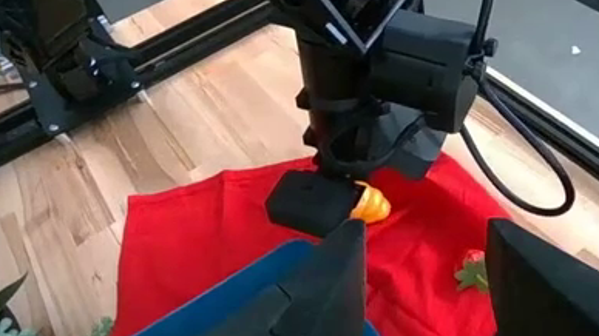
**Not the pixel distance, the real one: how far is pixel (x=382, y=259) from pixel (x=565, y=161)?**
Approximately 0.220 m.

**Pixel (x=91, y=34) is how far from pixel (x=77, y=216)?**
I get 0.239 m.

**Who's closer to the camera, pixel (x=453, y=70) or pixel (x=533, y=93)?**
It looks like pixel (x=453, y=70) is nearer.

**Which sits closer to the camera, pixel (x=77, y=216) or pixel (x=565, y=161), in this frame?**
Pixel (x=565, y=161), by the look of it.

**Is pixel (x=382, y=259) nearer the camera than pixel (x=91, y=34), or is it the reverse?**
That would be pixel (x=382, y=259).

